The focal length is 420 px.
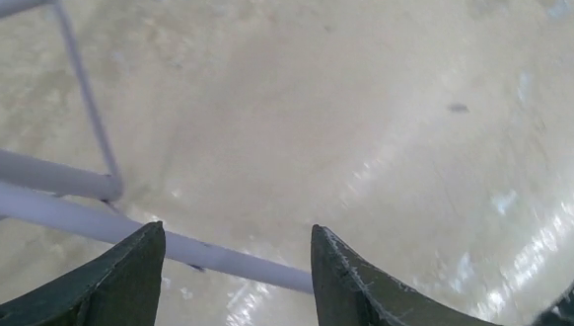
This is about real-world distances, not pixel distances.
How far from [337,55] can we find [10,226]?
13.22 inches

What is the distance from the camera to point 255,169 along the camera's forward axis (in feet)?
1.16

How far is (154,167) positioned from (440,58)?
256 mm

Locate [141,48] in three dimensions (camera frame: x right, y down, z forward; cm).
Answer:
(-13.7, -10.7, 39.1)

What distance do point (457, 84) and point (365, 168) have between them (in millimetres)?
98

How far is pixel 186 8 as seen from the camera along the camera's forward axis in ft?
1.29

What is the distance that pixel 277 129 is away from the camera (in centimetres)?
35.7

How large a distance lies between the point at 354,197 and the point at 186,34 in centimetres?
21.2

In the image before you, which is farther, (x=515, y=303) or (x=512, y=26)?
(x=512, y=26)

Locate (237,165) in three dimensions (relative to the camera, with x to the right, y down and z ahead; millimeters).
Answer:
(-42, 2, 356)

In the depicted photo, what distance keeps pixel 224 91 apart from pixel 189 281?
16.4cm

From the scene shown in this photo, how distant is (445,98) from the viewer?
1.121ft

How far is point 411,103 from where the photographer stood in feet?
1.13

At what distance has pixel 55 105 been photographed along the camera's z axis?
1.293 feet

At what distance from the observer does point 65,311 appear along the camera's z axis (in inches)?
2.85

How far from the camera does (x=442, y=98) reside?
342 mm

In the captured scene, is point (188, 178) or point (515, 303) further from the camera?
point (188, 178)

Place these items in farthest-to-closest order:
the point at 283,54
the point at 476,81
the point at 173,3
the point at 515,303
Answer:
the point at 173,3, the point at 283,54, the point at 476,81, the point at 515,303

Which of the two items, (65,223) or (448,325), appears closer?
(448,325)

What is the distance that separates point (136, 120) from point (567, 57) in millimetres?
355

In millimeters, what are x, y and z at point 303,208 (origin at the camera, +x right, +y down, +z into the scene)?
(12, 37, 341)

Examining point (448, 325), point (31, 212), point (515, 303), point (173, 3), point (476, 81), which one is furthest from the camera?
point (173, 3)

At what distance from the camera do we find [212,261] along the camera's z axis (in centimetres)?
22.1
